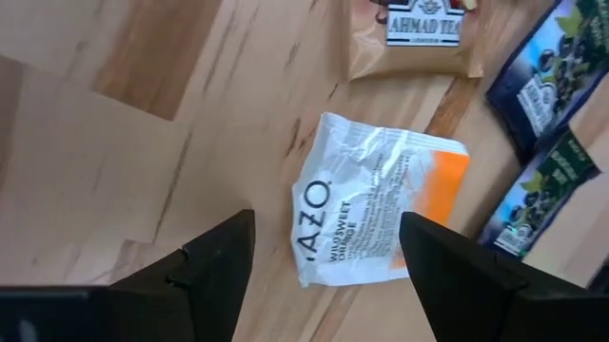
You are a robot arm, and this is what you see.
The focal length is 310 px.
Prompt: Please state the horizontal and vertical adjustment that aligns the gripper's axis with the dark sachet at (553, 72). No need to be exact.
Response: 0.09 m to the right; 0.05 m up.

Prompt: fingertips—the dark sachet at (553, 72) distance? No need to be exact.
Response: About 0.12 m.

